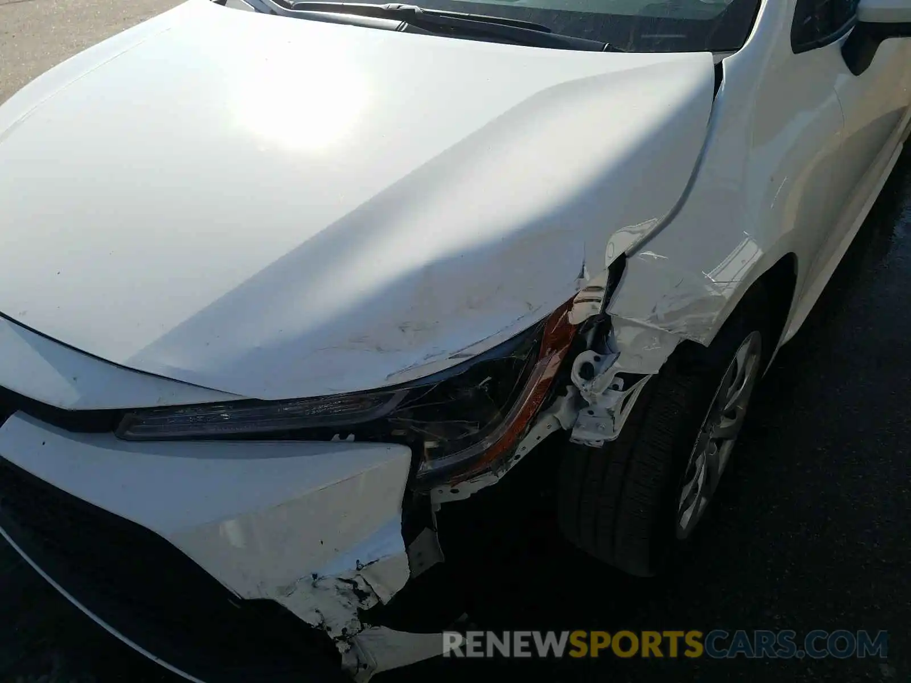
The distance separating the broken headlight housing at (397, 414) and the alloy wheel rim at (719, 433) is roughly 0.8m.
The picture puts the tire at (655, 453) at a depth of 2.0m.
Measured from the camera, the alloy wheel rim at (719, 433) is 2.3m away.
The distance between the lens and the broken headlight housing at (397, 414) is 1.7m.
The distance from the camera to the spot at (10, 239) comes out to 2.0m.
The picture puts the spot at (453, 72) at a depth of 2.1m.
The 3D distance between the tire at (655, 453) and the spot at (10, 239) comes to 1.2m.
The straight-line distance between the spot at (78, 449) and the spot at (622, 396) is 0.9m.
